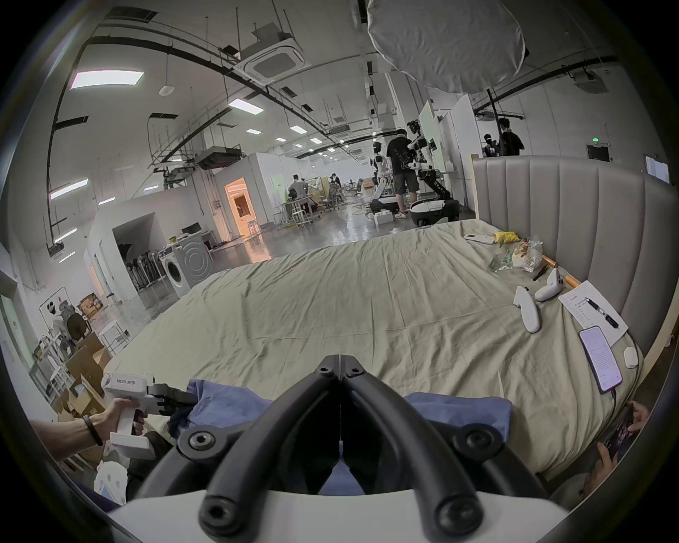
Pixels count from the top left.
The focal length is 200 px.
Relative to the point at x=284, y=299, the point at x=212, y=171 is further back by 5.6m.
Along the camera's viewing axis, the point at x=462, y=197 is 3.0m out.
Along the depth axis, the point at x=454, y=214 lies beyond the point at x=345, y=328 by 1.9m.
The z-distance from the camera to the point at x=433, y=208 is 2.4m.
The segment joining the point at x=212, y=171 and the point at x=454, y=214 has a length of 8.4m.
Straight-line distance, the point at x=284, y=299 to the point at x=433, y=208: 2.4m.
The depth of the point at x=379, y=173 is 3.7m.
